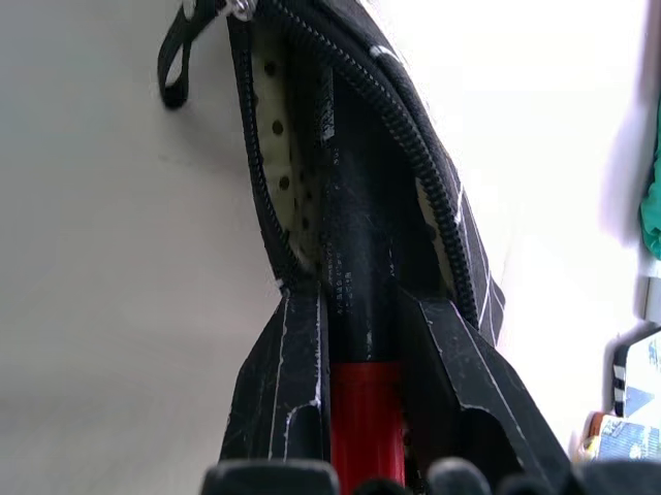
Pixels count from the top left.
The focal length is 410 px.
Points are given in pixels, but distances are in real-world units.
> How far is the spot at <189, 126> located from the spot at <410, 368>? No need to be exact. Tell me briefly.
Around 12 centimeters, point to point.
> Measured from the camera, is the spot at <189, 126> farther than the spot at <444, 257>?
Yes
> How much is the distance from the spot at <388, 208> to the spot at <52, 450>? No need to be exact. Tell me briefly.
Around 13 centimeters, point to point.
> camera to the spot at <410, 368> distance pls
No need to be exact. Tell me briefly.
The depth is 8 centimeters.
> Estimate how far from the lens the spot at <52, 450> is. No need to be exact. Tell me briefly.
Roughly 13 centimeters from the viewpoint.
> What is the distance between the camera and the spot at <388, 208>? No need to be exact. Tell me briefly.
Maybe 9 centimeters.
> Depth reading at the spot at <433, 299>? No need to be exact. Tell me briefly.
Maybe 8 centimeters.
